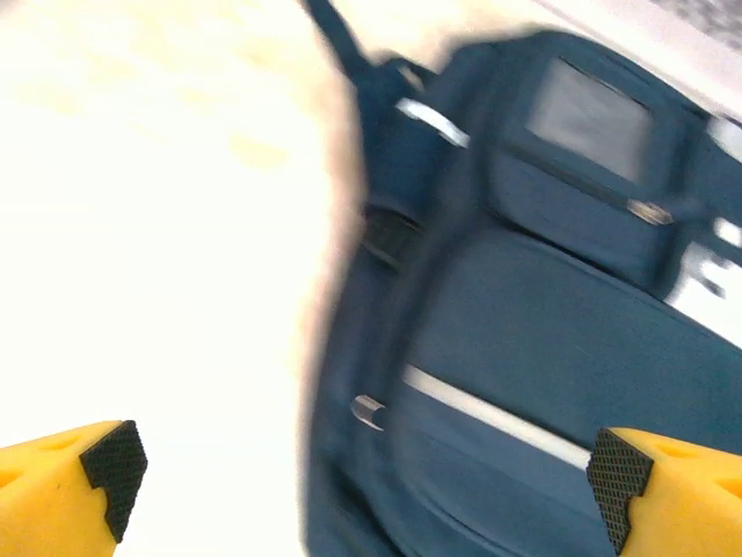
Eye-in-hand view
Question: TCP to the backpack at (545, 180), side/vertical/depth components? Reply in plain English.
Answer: To get to the backpack: 11.3 cm to the right, 0.4 cm up and 21.8 cm forward.

